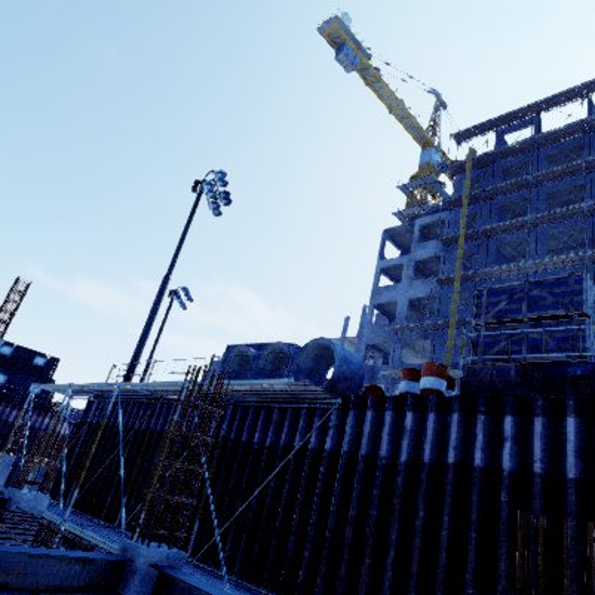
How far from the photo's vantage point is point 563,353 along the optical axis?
7.92 meters

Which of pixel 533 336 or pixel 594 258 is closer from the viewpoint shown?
pixel 533 336

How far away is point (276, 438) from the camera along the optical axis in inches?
467

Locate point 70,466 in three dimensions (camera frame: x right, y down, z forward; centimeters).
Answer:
(-853, 643, 1922)

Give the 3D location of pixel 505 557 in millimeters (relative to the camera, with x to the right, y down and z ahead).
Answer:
(3166, 3923, 7016)

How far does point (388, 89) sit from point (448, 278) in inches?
1307

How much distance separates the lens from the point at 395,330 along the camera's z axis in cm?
4069

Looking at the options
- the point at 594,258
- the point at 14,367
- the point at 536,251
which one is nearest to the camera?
the point at 594,258

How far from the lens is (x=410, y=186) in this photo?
64.3 metres

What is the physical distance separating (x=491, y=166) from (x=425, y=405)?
3862 cm

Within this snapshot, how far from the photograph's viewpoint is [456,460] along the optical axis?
8.22 meters

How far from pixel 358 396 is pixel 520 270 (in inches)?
1144

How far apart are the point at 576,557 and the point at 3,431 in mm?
43314

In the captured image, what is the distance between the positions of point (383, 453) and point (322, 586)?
2.68m

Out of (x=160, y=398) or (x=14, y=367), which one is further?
(x=14, y=367)

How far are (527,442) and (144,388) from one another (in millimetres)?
10383

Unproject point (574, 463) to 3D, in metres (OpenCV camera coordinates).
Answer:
(4.19, 2.49, 6.83)

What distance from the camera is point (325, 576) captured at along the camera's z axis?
9.16 metres

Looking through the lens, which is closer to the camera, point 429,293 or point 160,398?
point 160,398

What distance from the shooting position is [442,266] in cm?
4100

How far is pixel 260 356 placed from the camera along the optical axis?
14575 millimetres

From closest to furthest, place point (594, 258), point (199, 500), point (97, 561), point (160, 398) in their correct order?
point (97, 561) → point (199, 500) → point (160, 398) → point (594, 258)

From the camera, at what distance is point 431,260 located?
1731 inches
